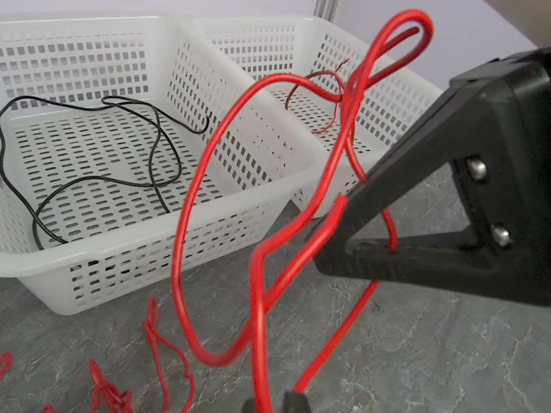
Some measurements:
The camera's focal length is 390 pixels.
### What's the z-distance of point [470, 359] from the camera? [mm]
Approx. 350 mm.

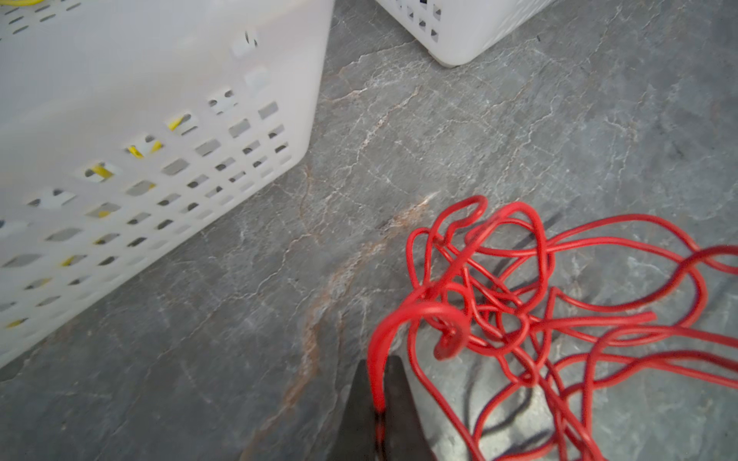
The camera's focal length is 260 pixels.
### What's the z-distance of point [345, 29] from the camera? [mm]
Approx. 178 mm.

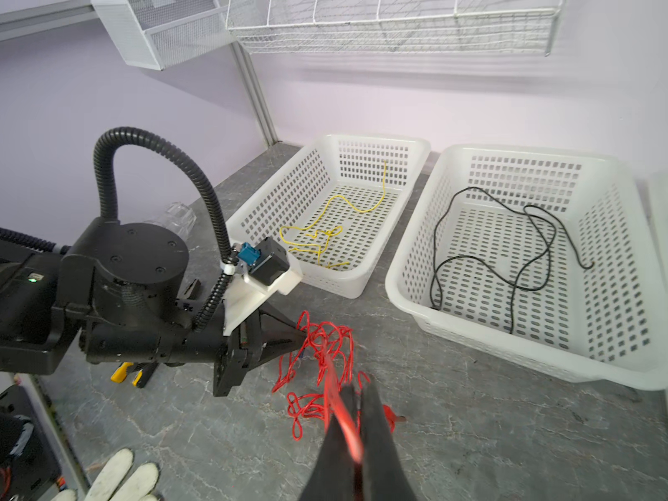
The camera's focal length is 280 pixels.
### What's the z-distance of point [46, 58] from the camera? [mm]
Approx. 536 mm.

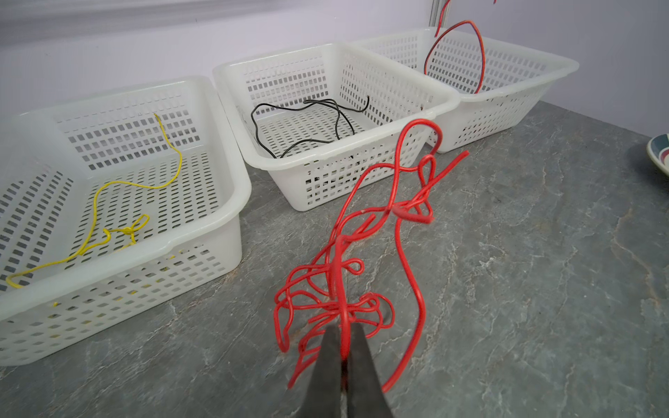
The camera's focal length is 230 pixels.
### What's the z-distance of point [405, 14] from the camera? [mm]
Approx. 650 mm.

